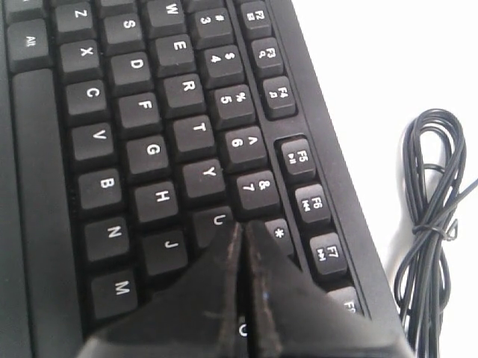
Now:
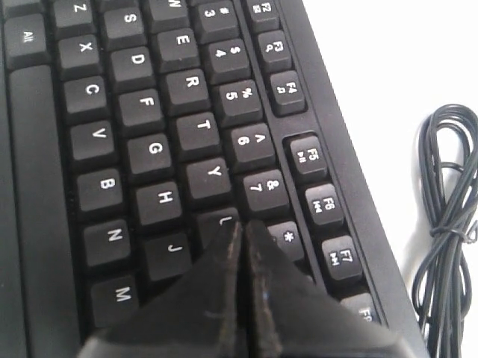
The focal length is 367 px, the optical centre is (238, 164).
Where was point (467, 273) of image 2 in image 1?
[447, 268]
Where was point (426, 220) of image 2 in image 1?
[409, 218]
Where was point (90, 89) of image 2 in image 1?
[91, 93]
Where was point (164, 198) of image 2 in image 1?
[161, 196]
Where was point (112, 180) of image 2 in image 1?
[112, 180]
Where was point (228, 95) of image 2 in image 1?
[223, 99]
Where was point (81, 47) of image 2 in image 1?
[81, 51]
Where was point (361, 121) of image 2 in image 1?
[349, 124]
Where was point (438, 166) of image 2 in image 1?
[420, 168]
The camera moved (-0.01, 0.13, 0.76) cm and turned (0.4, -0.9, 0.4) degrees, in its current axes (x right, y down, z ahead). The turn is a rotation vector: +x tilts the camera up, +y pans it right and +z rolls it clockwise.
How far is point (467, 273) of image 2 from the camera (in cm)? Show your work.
In image 1: (447, 268)
Lens distortion: small
Corrected for the turn = (447, 268) rotated by (-0.4, 0.9, -0.4) degrees = (456, 270)
Parallax in x = 456 - 467 = -11 px
Pixels from centre = 456 - 238 = 218 px
Depth = (focal length * move right - pixels from centre * move ahead) / parallax = (367 * (-0.01) - 218 * 0.76) / (-11) = (-3.67 - 165.68) / (-11) = -169.35 / (-11) = 15.4 cm
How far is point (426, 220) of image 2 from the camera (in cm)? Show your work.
In image 1: (409, 218)
Lens distortion: small
Corrected for the turn = (409, 218) rotated by (-0.4, 0.9, -0.4) degrees = (417, 220)
Parallax in x = 417 - 426 = -9 px, too small to triangulate
Depth ~ 15.9 cm
